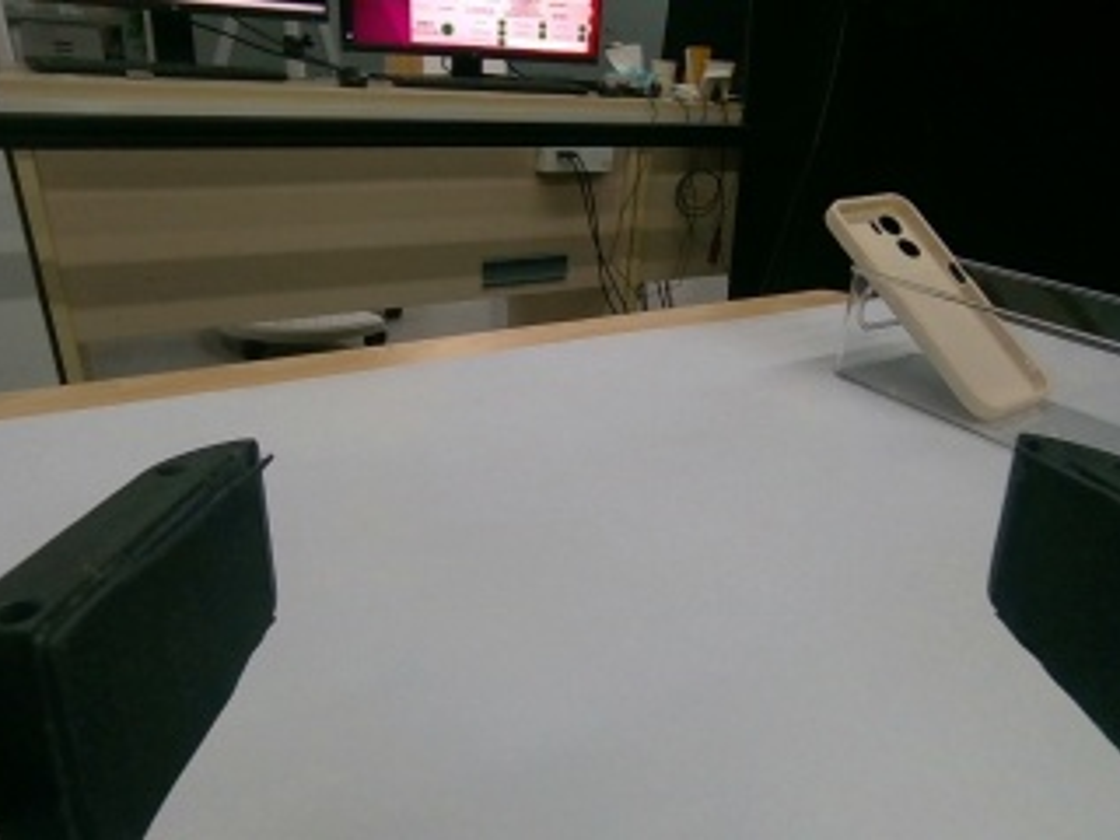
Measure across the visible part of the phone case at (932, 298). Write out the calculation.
Physical size ≈ 17.6 cm
Edge pixels: (854, 197), (1019, 410)
Size in the image = √((1019 − 854)² + (410 − 197)²) = 269 px
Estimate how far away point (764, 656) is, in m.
0.26
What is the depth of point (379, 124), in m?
1.09
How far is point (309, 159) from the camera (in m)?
1.38
